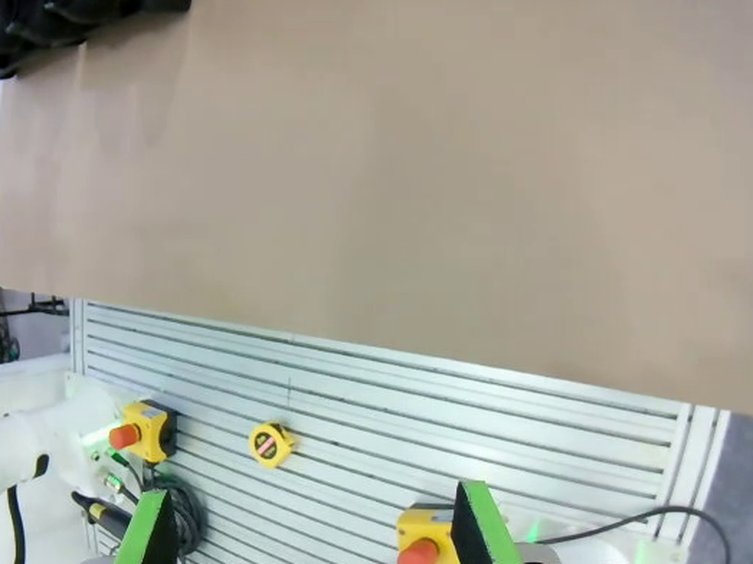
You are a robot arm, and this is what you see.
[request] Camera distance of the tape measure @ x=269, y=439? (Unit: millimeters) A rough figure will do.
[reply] ~707mm.
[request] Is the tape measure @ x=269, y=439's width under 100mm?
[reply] Yep.
